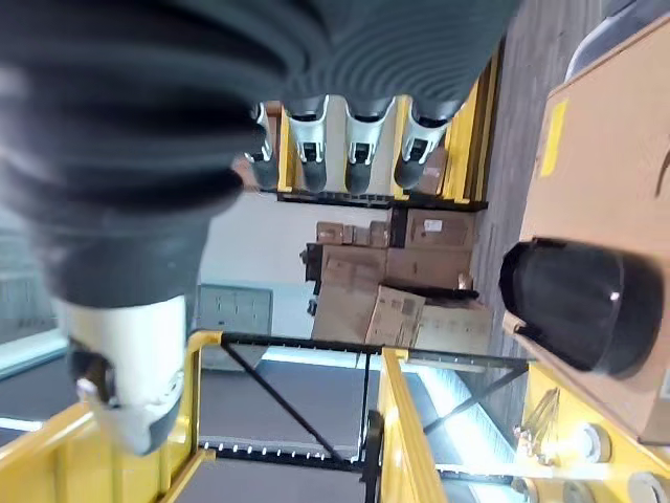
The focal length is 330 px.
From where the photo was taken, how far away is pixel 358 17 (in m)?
0.065

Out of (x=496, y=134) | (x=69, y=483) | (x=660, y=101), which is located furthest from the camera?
(x=496, y=134)

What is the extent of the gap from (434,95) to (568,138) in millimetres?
500

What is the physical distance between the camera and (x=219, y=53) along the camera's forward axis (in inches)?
2.09

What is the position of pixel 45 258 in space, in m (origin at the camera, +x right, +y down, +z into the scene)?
(-0.055, -0.002, 0.068)

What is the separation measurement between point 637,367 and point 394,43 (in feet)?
1.342

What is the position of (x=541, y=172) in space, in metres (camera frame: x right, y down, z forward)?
(0.353, -0.150, 0.522)

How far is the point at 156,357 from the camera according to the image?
8.2cm

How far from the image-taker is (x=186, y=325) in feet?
0.290

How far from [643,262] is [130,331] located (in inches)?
16.87

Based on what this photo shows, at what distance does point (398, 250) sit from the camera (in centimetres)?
190.5

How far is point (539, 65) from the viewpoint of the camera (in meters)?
1.366

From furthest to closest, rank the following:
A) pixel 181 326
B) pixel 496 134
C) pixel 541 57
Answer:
pixel 496 134
pixel 541 57
pixel 181 326

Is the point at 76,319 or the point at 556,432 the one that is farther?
the point at 556,432

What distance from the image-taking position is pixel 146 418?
0.089m

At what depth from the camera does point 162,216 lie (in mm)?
64

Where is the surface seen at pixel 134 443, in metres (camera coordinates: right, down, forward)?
(-0.053, 0.051, 0.096)

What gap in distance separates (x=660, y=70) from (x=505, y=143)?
4.894ft

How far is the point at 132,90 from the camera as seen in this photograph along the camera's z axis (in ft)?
0.167

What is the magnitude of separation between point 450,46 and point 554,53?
1666mm

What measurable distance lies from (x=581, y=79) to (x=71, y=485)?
1.031 metres

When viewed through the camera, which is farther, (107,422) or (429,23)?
(107,422)
